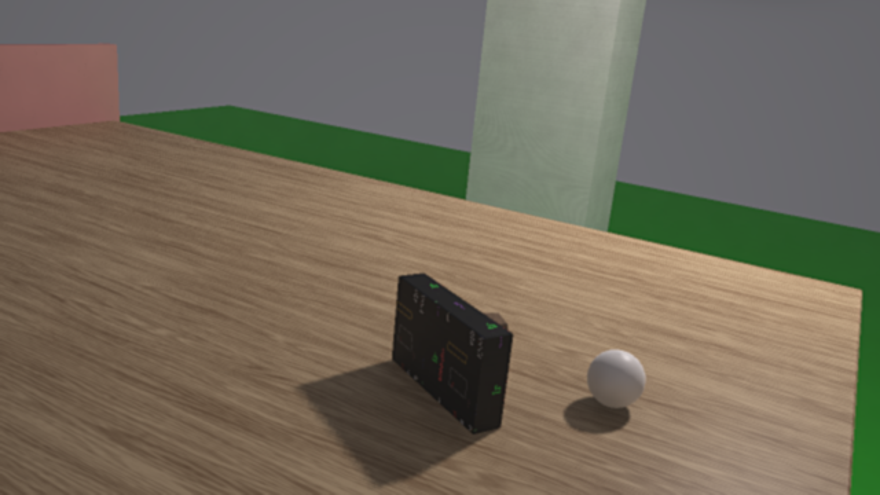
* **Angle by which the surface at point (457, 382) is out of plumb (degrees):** 0
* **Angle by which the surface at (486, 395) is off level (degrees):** 90
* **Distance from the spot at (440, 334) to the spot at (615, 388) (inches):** 5.2
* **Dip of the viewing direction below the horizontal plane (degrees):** 18
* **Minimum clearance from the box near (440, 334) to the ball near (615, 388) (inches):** 3.1
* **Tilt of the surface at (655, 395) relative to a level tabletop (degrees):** 0
